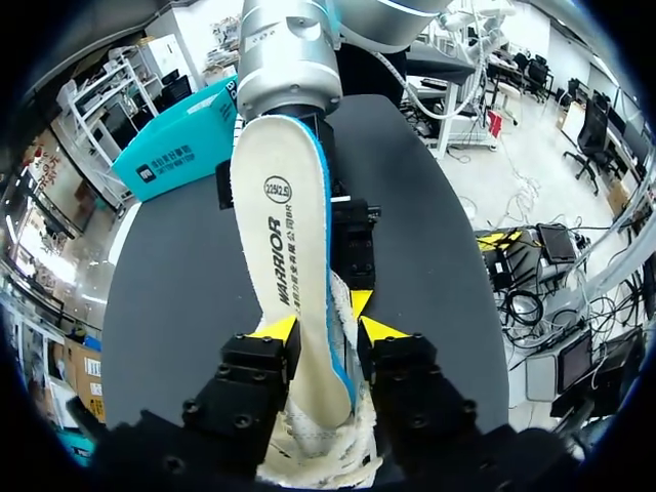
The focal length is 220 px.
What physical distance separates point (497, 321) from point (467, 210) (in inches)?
46.86

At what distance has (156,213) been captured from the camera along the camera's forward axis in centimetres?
36.9

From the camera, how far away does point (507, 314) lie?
676 millimetres

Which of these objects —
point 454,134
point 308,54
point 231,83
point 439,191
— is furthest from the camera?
point 454,134

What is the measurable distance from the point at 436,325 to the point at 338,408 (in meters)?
0.123

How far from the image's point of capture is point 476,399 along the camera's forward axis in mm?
135

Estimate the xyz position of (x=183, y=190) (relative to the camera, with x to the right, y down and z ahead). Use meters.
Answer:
(-0.317, -0.110, 0.385)

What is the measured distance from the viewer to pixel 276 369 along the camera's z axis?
0.245 ft

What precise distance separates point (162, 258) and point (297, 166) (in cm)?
36.3

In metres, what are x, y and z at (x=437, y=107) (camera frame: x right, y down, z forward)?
(0.822, -1.027, 1.281)

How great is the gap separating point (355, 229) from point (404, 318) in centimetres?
10.8

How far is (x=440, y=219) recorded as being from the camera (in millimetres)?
250

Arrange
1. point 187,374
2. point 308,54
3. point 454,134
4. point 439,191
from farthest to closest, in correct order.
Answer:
point 454,134 > point 439,191 > point 187,374 > point 308,54

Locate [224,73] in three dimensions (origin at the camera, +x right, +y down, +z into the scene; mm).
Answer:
(-1629, -2603, 2309)

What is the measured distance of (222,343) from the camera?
0.689 ft

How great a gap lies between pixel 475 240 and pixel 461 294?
76mm

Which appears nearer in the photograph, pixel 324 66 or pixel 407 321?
pixel 324 66

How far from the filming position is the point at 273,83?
12.5 centimetres

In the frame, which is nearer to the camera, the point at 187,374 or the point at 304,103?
the point at 304,103

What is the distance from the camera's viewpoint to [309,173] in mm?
74

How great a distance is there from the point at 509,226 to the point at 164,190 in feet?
5.448

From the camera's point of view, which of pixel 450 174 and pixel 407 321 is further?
pixel 450 174

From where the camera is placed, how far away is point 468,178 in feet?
4.119
